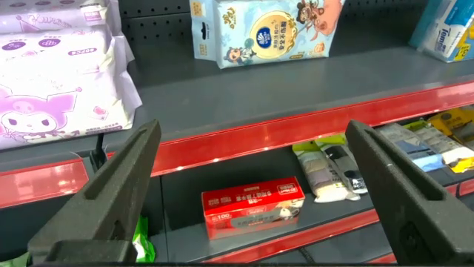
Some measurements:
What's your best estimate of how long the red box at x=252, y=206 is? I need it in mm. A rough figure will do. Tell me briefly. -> Approximately 238 mm.
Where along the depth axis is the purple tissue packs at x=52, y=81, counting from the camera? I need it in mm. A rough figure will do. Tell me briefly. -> About 242 mm from the camera.
